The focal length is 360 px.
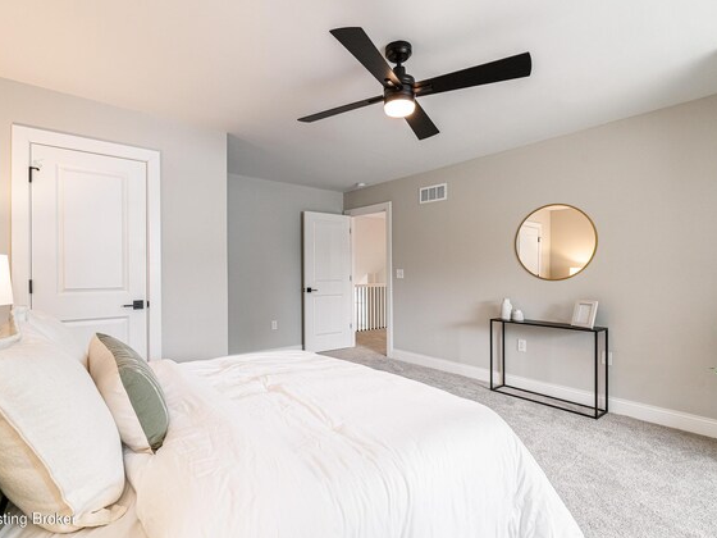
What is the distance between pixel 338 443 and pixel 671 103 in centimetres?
351

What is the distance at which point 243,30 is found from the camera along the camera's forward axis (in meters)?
1.87

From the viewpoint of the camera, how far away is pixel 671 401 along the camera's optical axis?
114 inches

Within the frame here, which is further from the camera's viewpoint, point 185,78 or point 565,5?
point 185,78

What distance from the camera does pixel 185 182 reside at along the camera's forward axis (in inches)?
118

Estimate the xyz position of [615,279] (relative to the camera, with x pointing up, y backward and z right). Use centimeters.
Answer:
(-9, -319, 220)

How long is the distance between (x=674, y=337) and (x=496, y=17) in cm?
274

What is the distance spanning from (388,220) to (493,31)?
10.6 feet

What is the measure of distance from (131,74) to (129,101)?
438 mm

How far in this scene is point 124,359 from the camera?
113 cm

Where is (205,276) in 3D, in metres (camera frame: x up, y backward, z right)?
(-0.06, -3.11, -1.36)

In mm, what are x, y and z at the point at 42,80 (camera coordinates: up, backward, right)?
(1257, -2285, -2105)

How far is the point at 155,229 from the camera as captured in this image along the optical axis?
283 centimetres

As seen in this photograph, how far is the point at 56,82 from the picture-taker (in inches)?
91.2

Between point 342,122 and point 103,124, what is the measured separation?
1854 mm

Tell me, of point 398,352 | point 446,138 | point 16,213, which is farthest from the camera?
point 398,352

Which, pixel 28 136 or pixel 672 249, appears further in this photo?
pixel 672 249

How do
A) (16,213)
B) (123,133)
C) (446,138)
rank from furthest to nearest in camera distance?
(446,138)
(123,133)
(16,213)

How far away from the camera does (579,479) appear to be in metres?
2.14

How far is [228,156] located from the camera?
3.93 m

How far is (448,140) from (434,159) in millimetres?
633

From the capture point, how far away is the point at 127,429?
977 mm

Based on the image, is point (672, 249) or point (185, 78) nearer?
point (185, 78)
